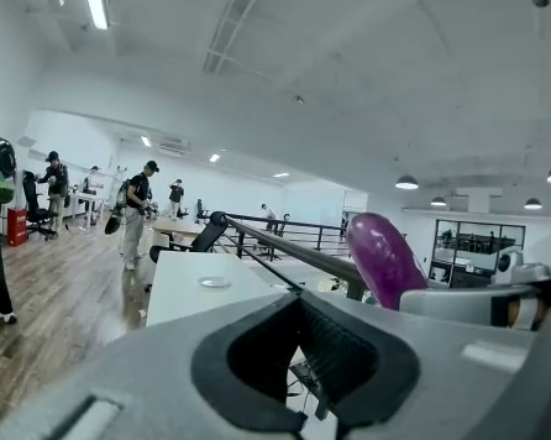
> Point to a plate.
(x=213, y=282)
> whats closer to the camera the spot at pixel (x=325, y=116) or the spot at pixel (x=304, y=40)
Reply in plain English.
The closer one is the spot at pixel (x=304, y=40).
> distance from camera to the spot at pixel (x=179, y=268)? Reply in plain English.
Looks like 1.10 metres.
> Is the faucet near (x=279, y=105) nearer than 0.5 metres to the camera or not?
The camera can't see the faucet from here.
